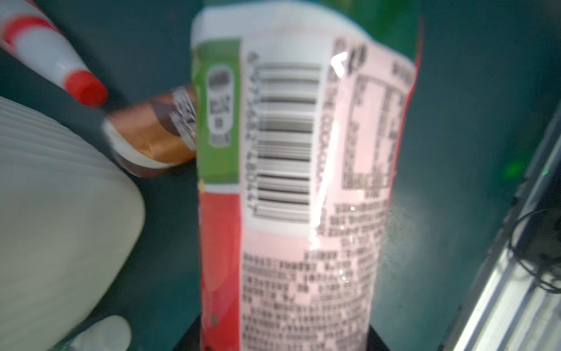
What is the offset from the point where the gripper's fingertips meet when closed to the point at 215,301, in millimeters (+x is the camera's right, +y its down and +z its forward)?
(-17, -22, -38)

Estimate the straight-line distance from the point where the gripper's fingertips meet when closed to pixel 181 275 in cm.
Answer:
17.1

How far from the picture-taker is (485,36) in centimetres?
21.0

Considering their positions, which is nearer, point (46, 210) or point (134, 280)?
point (46, 210)

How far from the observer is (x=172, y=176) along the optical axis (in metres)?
0.223

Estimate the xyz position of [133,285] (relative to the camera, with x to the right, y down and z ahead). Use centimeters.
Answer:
(-16.5, 10.0, 22.5)

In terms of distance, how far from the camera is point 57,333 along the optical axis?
13.3 cm

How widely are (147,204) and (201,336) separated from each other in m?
0.206

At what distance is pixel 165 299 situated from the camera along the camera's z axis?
0.734ft

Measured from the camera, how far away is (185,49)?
0.224m

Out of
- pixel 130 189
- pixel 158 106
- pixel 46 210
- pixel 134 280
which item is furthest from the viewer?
pixel 134 280

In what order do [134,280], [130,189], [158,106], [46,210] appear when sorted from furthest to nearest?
[134,280], [130,189], [158,106], [46,210]

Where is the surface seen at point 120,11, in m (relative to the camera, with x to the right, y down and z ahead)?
(-0.181, -0.197, 0.227)

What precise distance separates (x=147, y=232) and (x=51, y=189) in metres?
0.107

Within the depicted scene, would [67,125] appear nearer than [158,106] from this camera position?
No

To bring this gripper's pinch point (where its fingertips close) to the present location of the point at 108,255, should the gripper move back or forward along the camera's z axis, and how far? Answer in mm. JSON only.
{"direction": "forward", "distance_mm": 60}

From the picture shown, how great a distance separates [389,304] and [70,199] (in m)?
0.297

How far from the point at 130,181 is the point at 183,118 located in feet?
0.351

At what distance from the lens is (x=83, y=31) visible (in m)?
0.229

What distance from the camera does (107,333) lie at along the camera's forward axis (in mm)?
197

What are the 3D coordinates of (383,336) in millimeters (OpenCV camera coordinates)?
(118, 147, 214)

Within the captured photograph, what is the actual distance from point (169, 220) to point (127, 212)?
0.050 meters

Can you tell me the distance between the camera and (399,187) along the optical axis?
21.3 cm

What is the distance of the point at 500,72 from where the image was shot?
0.209 meters

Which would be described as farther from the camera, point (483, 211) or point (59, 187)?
point (483, 211)

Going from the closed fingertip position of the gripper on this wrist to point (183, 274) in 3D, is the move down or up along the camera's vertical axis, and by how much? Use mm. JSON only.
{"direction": "down", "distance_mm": 36}

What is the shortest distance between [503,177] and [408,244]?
4.73 inches
